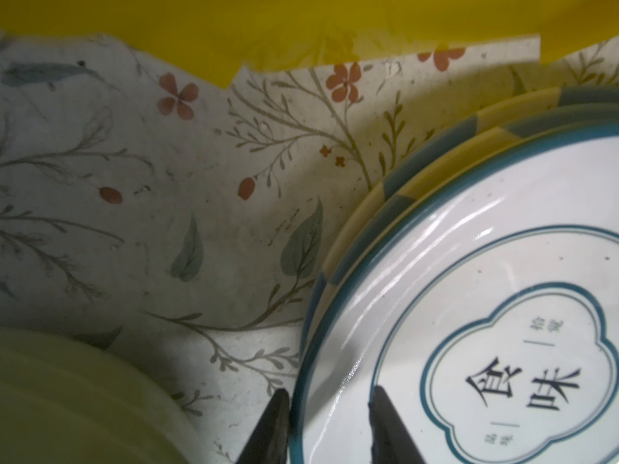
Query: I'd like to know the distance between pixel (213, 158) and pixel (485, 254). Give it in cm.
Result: 10.3 cm.
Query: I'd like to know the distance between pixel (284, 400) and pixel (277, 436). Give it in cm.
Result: 1.3 cm.
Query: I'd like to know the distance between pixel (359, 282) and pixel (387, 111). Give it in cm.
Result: 5.9 cm.
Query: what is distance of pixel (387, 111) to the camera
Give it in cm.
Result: 10.3 cm.
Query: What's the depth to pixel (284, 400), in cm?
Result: 8.6 cm.
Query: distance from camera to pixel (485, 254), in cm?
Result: 9.7 cm.
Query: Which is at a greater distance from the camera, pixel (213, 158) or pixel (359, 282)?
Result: Pixel (213, 158).
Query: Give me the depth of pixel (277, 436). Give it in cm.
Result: 7.3 cm.
